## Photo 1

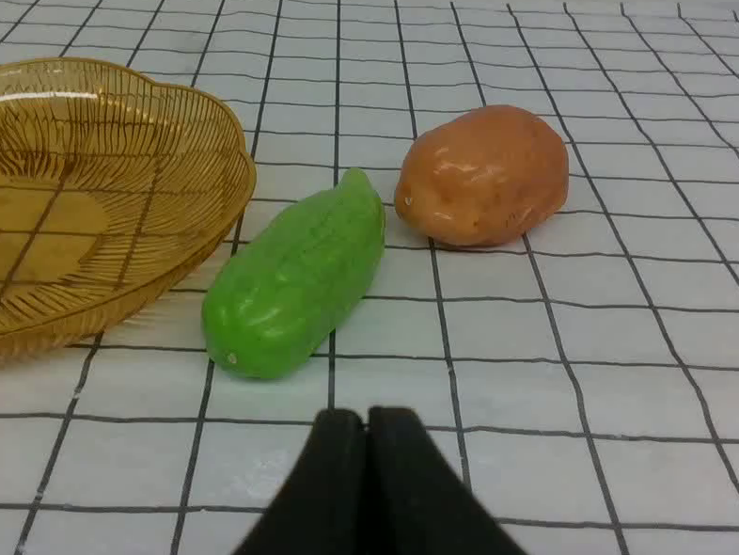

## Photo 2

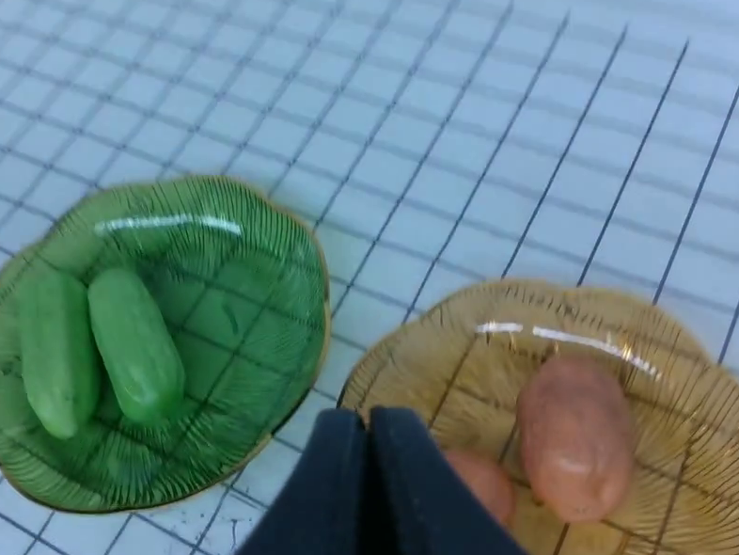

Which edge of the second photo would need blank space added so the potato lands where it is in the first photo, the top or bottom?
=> bottom
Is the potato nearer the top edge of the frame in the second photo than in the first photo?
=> no
